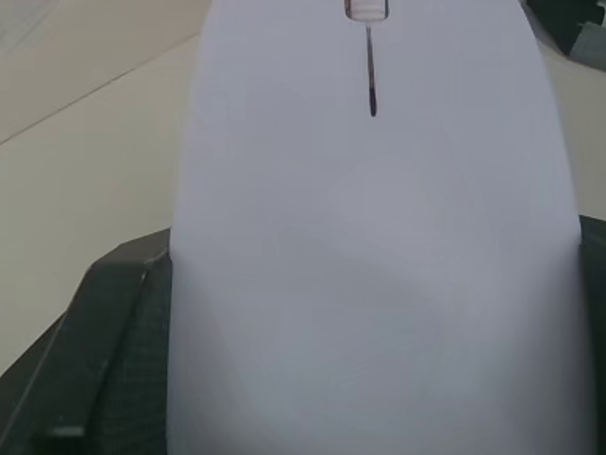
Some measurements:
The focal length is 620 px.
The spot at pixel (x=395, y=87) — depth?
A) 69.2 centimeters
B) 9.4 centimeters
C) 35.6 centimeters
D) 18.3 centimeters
B)

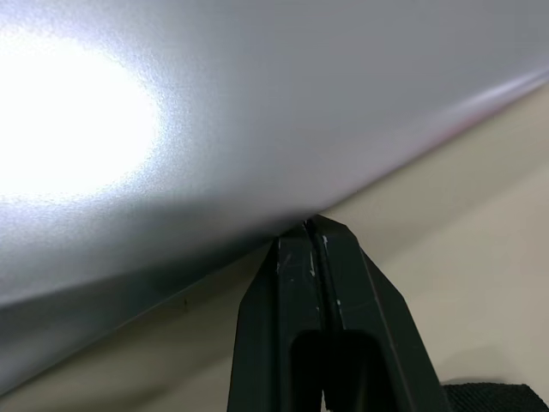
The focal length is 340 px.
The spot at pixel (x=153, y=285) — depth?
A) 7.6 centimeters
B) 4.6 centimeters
A)

